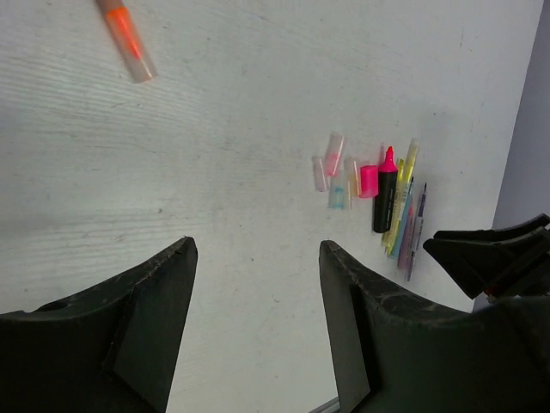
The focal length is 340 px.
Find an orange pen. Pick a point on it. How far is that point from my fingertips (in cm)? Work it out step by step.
Where the fingertips would meet: at (256, 247), depth ≈ 14.9 cm
Orange pen: at (127, 39), depth ≈ 19.1 cm
Forward = object depth - fingertip depth = 19.1 - 14.9 = 4.2 cm
Right of the fingertips ≈ -7.5 cm
Down from the fingertips ≈ -11.4 cm
Straight-line distance = √(forward² + right² + down²) = √(4.2² + (-7.5)² + (-11.4)²) = 14.3 cm
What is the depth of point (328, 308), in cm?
12.4
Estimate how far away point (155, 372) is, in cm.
10.1
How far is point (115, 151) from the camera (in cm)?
20.5
